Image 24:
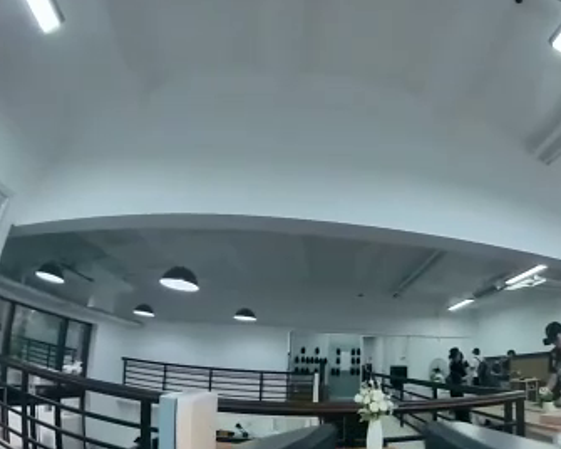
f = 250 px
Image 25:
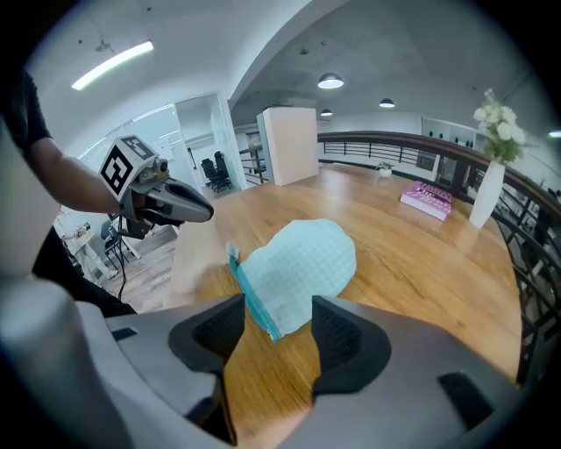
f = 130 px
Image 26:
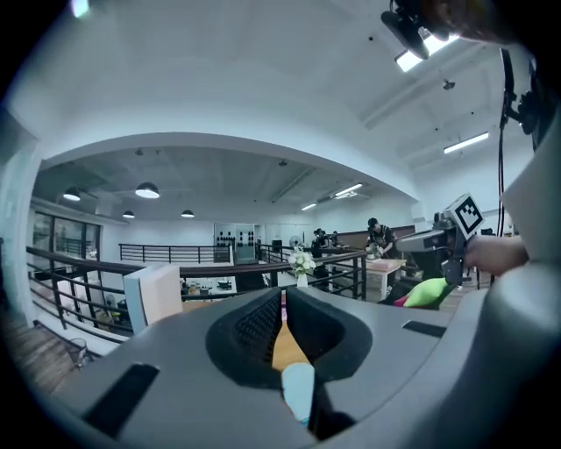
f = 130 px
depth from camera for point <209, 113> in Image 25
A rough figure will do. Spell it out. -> two hundred eighty-eight centimetres
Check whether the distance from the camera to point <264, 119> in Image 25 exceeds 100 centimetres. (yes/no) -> no
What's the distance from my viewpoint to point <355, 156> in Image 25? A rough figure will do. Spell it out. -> four hundred seventy-nine centimetres
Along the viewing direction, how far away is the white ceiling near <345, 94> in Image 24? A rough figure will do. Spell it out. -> two hundred thirty-four centimetres
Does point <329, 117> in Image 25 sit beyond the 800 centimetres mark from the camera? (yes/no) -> no
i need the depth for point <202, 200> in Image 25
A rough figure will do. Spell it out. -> twenty-one centimetres
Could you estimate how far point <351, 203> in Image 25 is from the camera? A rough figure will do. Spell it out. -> thirty-six centimetres
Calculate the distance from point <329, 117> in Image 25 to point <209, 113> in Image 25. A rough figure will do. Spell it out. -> four hundred ninety centimetres
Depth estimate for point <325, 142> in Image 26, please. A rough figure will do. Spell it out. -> one hundred forty-nine centimetres
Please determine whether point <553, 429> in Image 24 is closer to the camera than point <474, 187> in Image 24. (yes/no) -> yes
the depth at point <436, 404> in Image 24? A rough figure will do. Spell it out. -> one hundred two centimetres
